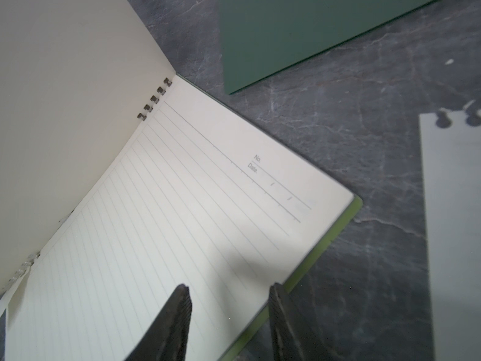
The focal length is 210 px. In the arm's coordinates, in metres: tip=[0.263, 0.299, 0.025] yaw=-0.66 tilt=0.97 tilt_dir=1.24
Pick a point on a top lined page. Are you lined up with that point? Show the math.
Top lined page: pixel (209, 210)
Where the gripper would land, going straight down: (241, 292)
Offset right in the image ≈ -0.019 m
Offset up in the image ≈ 0.042 m
Image right, in the arm's axes = (cos(yaw), sin(yaw)) = (cos(-0.66), sin(-0.66)) = (0.790, -0.613)
Image up, in the arm's axes = (-sin(yaw), cos(yaw)) = (0.613, 0.790)
Move = offset right × image right + offset up × image up = -0.019 × (0.790, -0.613) + 0.042 × (0.613, 0.790) = (0.011, 0.045) m
New position = tip + move = (0.263, 0.299) + (0.011, 0.045) = (0.274, 0.344) m
Length of the move = √(0.011² + 0.045²) = 0.046 m
Lined up (within 0.02 m)? 0.046 ≥ 0.02, so no
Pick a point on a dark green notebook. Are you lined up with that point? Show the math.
Dark green notebook: pixel (276, 29)
Where the gripper would land, going straight down: (241, 292)
Offset right in the image ≈ 0.036 m
Offset up in the image ≈ 0.166 m
Image right, in the arm's axes = (cos(yaw), sin(yaw)) = (cos(-0.66), sin(-0.66)) = (0.790, -0.613)
Image up, in the arm's axes = (-sin(yaw), cos(yaw)) = (0.613, 0.790)
Move = offset right × image right + offset up × image up = 0.036 × (0.790, -0.613) + 0.166 × (0.613, 0.790) = (0.130, 0.109) m
New position = tip + move = (0.263, 0.299) + (0.130, 0.109) = (0.393, 0.408) m
Length of the move = √(0.130² + 0.109²) = 0.170 m
Lined up (within 0.02 m)? 0.170 ≥ 0.02, so no
